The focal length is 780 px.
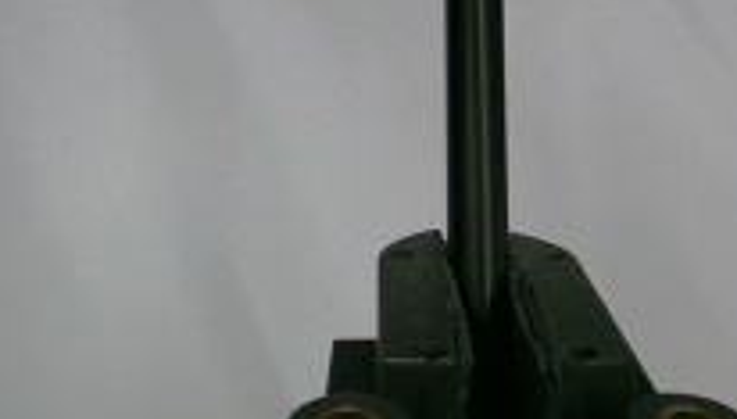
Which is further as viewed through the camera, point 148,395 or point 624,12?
point 624,12

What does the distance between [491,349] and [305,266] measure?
0.363 ft

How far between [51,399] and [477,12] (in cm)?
12.9

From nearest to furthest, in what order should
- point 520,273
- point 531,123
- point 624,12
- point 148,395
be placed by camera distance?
1. point 520,273
2. point 148,395
3. point 531,123
4. point 624,12

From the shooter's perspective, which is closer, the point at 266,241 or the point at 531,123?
the point at 266,241

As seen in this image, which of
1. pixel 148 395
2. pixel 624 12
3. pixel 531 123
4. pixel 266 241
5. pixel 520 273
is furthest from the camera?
pixel 624 12

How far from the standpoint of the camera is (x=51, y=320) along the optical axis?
0.570 feet

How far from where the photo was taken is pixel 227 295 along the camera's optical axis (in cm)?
18.4

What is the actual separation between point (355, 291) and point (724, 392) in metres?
0.100

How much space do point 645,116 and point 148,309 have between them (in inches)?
6.10

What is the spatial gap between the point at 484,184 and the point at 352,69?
0.137 meters

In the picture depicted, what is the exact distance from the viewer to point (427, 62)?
228mm

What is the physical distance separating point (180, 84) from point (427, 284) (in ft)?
0.457

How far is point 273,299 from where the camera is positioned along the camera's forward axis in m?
0.186

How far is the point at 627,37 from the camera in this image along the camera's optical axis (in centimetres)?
24.9

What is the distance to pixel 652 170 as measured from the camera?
8.92 inches

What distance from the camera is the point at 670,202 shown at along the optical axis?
22.2 cm

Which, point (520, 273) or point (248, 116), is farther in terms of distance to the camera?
point (248, 116)

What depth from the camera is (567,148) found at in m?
0.224

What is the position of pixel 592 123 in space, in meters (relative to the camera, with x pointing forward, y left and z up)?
(0.230, -0.067, 0.025)

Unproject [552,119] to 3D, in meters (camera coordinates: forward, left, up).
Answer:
(0.227, -0.054, 0.026)

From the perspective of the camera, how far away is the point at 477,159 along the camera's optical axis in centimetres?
9.0

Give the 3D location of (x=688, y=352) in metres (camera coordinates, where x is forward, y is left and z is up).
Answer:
(0.201, -0.085, -0.038)
